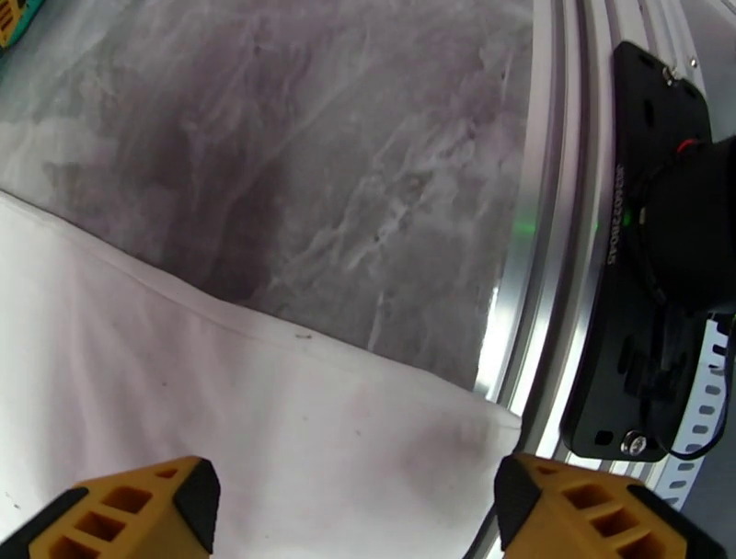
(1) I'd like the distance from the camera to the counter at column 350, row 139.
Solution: The z-distance from the camera to the counter at column 350, row 139 is 13.6 centimetres.
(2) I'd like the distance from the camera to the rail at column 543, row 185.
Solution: The z-distance from the camera to the rail at column 543, row 185 is 13.5 centimetres.
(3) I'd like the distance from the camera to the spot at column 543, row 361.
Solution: The z-distance from the camera to the spot at column 543, row 361 is 13.8 centimetres.
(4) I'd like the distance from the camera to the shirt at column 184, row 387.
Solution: The z-distance from the camera to the shirt at column 184, row 387 is 14.1 centimetres.
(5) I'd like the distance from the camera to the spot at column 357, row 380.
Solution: The z-distance from the camera to the spot at column 357, row 380 is 13.6 centimetres.
